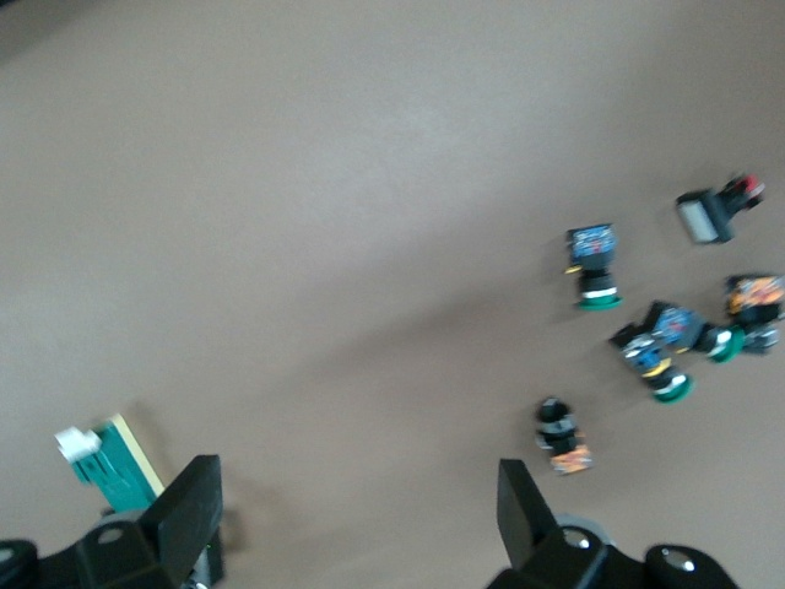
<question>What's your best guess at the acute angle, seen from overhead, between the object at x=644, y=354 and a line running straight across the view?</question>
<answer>48 degrees</answer>
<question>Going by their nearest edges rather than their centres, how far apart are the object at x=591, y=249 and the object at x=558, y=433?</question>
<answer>0.098 m</answer>
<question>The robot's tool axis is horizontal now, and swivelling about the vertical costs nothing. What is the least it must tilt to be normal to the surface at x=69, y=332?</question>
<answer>90 degrees</answer>
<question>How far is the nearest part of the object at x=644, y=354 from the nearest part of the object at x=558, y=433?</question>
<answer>0.071 m</answer>
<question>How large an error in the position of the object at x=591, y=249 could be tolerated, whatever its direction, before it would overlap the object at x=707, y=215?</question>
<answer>0.065 m</answer>
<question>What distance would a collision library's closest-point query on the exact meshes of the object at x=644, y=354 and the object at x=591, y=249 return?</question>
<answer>0.027 m</answer>
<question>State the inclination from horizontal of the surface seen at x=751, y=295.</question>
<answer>15 degrees</answer>
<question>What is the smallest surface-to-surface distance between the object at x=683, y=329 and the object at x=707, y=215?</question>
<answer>0.060 m</answer>
